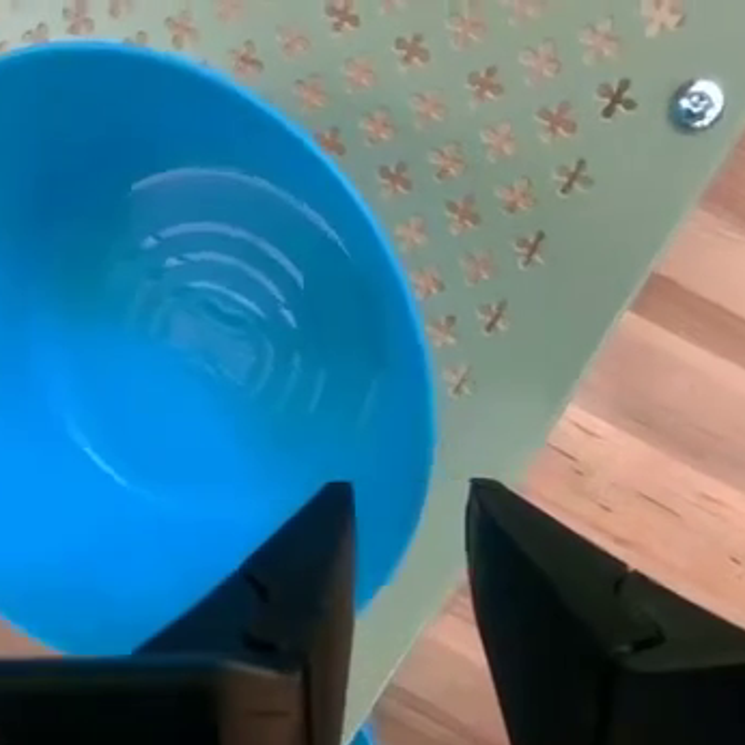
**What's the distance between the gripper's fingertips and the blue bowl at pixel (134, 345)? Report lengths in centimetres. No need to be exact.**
8 centimetres

